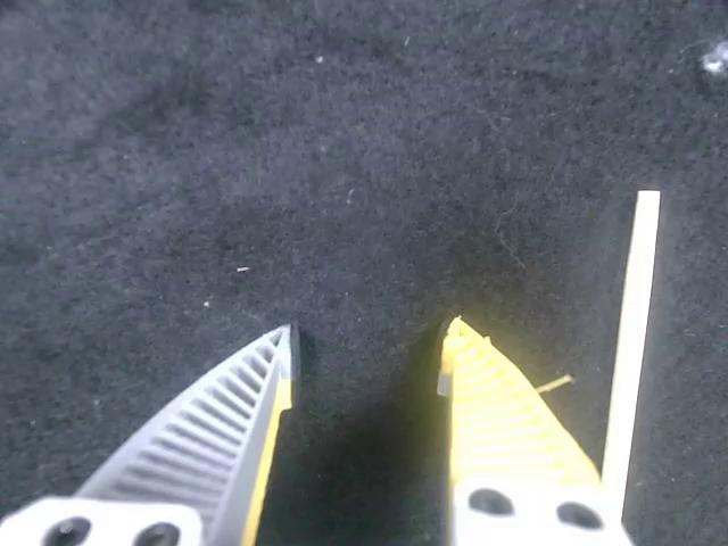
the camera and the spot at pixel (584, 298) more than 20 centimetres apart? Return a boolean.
False
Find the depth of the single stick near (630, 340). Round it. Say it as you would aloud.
Sixteen centimetres
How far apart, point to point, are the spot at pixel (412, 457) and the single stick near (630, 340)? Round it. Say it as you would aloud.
Eight centimetres
